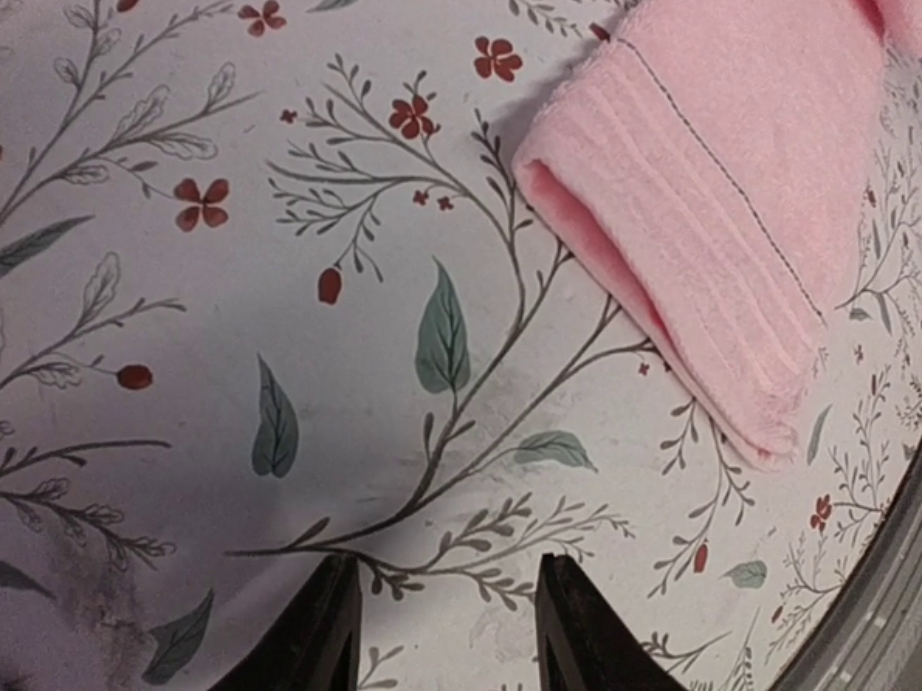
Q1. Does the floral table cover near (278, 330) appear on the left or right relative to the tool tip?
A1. Left

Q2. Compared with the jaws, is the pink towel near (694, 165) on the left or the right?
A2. Right

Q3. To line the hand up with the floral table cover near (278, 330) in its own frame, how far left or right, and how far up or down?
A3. Left by 3.8 cm and up by 3.4 cm

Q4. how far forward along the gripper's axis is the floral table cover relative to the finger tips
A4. Approx. 3.9 cm

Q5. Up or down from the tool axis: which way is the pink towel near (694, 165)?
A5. Up

